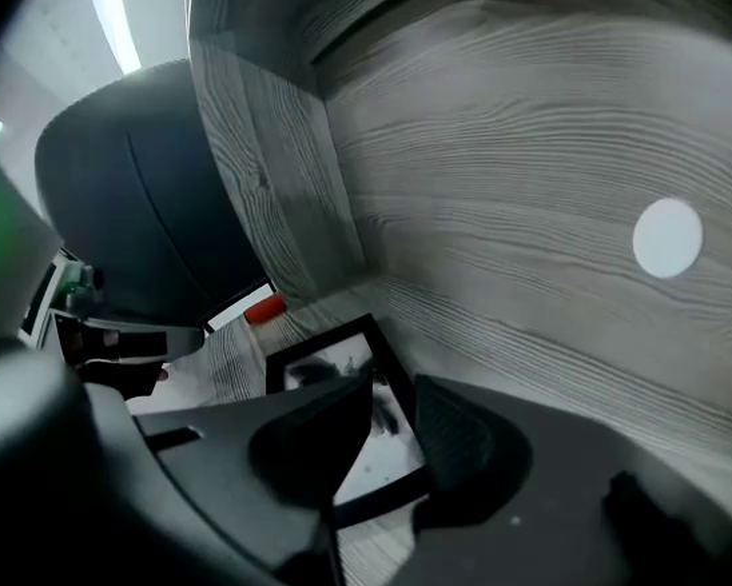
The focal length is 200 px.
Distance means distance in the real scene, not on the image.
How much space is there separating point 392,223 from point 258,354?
232mm

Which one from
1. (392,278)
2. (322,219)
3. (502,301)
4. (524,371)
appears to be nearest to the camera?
(524,371)

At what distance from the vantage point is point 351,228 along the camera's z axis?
10.83 inches

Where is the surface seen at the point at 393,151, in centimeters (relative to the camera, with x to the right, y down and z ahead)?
(2.6, -15.0, 18.4)

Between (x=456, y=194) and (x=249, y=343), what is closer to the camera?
(x=456, y=194)

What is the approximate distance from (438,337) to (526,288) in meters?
0.099

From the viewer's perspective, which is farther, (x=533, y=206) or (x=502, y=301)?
(x=502, y=301)

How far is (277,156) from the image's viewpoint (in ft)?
0.617

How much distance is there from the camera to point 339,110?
19.9 cm

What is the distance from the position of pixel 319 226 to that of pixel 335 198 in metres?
0.042

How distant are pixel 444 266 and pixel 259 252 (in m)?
0.210

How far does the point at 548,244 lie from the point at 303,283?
0.271 metres

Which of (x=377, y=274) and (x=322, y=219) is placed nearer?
(x=322, y=219)

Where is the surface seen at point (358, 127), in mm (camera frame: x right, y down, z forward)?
(-14, -197, 198)

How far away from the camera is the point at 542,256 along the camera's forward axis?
0.123 m

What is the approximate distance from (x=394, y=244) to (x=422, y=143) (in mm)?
127

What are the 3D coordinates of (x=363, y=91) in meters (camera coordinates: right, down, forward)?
(-0.010, -0.222, 0.164)

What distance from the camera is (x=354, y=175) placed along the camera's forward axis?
0.800 ft

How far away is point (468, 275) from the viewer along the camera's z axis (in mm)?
191

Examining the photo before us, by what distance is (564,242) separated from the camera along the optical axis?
10.5cm

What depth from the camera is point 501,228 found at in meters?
0.141

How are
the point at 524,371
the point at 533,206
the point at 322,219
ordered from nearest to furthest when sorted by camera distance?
the point at 533,206, the point at 524,371, the point at 322,219

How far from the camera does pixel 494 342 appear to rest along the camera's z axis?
176 millimetres
